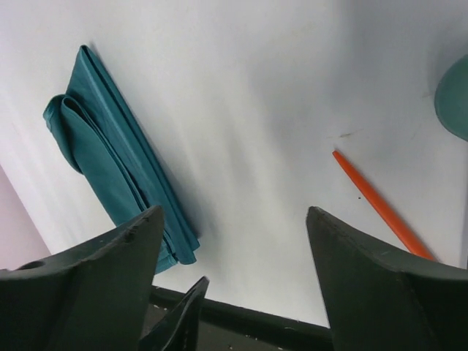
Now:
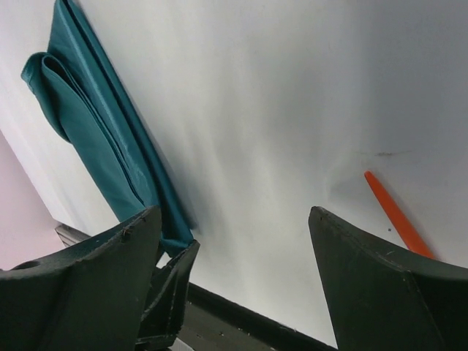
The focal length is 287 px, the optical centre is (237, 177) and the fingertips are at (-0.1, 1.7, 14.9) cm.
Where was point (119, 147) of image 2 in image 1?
[130, 172]
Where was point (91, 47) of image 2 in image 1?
[108, 88]
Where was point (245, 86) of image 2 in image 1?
[239, 100]
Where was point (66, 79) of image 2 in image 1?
[82, 116]
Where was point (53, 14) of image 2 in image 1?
[75, 62]
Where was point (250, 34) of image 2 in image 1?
[240, 57]
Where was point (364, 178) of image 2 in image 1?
[333, 158]
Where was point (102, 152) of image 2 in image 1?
[113, 179]
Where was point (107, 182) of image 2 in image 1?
[117, 206]
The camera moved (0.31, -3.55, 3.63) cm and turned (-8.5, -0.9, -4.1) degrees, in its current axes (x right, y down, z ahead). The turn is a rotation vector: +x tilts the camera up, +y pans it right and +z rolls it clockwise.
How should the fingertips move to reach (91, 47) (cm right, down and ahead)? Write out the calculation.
In image 1: (108, 88)
Lens distortion: small
With the camera's turn undone = (108, 88) rotated by (8.5, 0.9, 4.1) degrees = (114, 30)
Shift in x = 114 - 91 = 23 px
Pixels from centre = 114 - 237 = -123 px
Depth = (focal length * move right - pixels from centre * move ahead) / shift = (287 * 0.31 - (-123) * 3.63) / 23 = (88.97 - (-446.49)) / 23 = 535.46 / 23 = 23.3 cm
Right of the camera ~ -12.1 cm
Down from the camera ~ -10.7 cm
From the fingertips = (right, down, depth) - fingertips = (-12.1, -10.7, 23.3) - (-0.1, 1.7, 14.9) = (-12.0, -12.4, 8.4) cm
Between the fingers? no
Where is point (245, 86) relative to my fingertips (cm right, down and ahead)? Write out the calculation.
In image 1: (239, 100)
Lens distortion: small
With the camera's turn undone = (239, 100) rotated by (8.5, 0.9, 4.1) degrees = (251, 53)
Shift in y = 53 - 86 = -33 px
Pixels from centre = 53 - 177 = -124 px
Depth = (focal length * move down - pixels from centre * move ahead) / shift = (287 * (-3.55) - (-124) * 3.63) / (-33) = (-1018.85 - (-450.12)) / (-33) = -568.73 / (-33) = 17.2 cm
Right of the camera = (x - centre x) * depth / focal length = (245 - 237) * 17.2 / 287 = 0.5 cm
Down from the camera = (y - centre y) * depth / focal length = (86 - 177) * 17.2 / 287 = -5.5 cm
From the fingertips = (right, down, depth) - fingertips = (0.5, -5.5, 17.2) - (-0.1, 1.7, 14.9) = (0.6, -7.2, 2.3) cm
Between the fingers? no
